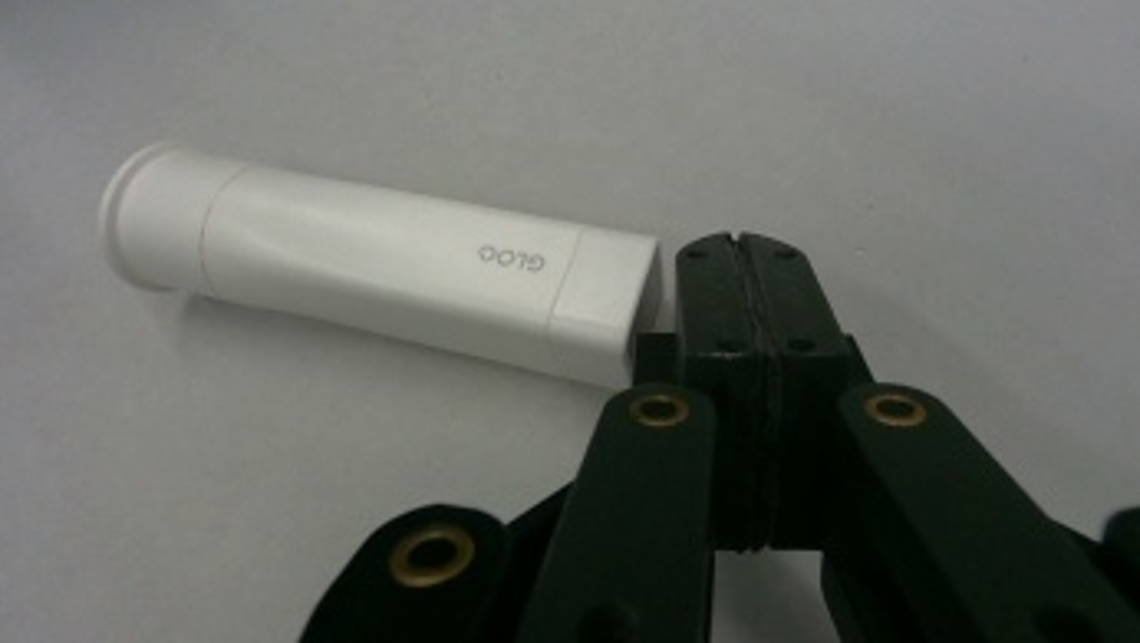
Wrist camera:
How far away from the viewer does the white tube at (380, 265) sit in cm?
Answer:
10.9 centimeters.
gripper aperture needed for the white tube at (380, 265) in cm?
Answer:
2.3 centimeters.
